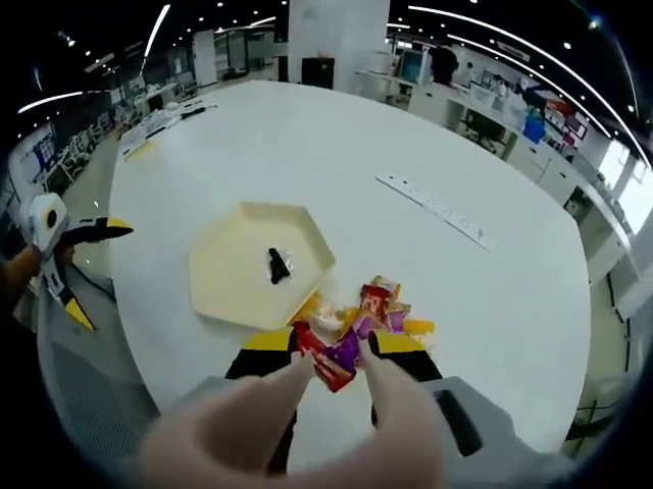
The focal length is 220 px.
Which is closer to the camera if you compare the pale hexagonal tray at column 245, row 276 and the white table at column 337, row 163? The pale hexagonal tray, by the look of it.
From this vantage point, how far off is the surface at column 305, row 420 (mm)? It's about 175 millimetres away.
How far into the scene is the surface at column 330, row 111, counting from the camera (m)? The depth is 0.73 metres.
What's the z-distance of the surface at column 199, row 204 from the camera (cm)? 38 centimetres from the camera.
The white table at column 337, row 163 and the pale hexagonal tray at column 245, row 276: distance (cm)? Around 33 centimetres, point to point.
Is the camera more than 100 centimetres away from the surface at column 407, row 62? Yes
